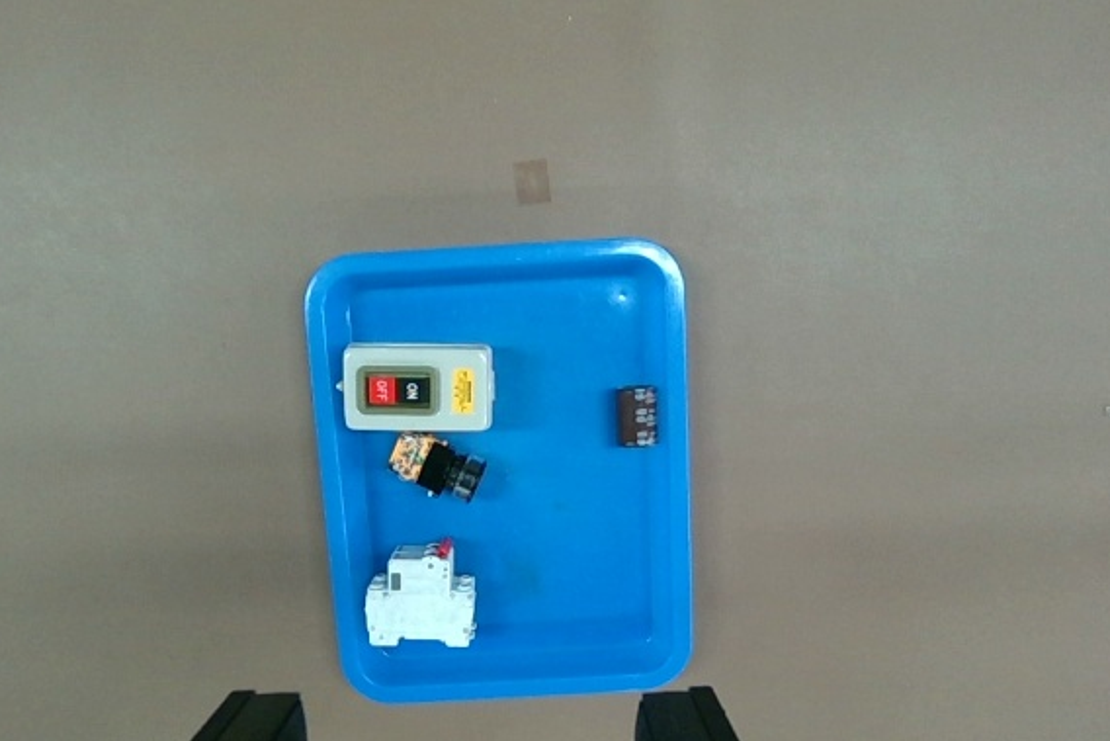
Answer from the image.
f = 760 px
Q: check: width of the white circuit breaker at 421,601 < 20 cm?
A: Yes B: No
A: A
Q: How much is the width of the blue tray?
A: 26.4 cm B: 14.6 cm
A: A
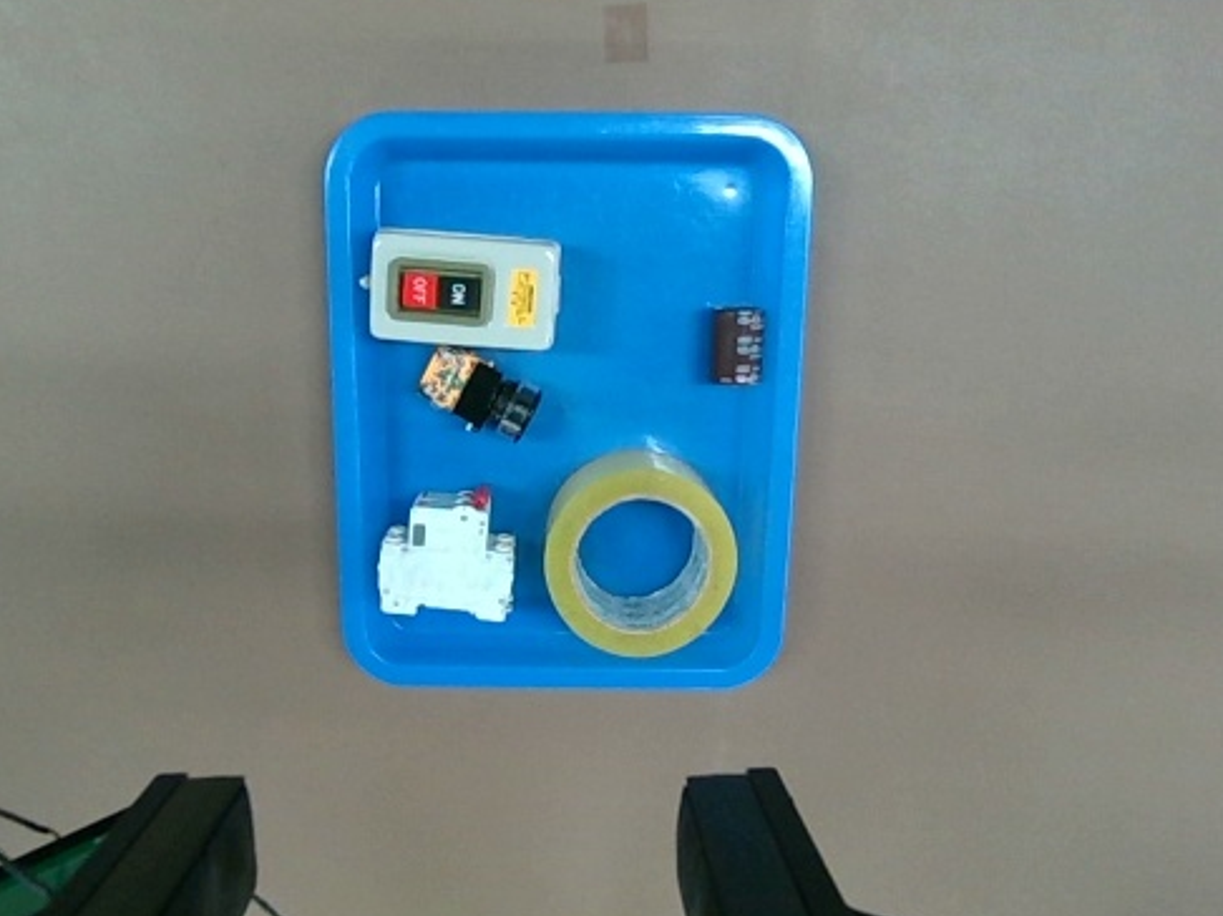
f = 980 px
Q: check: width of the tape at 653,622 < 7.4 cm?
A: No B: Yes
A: A
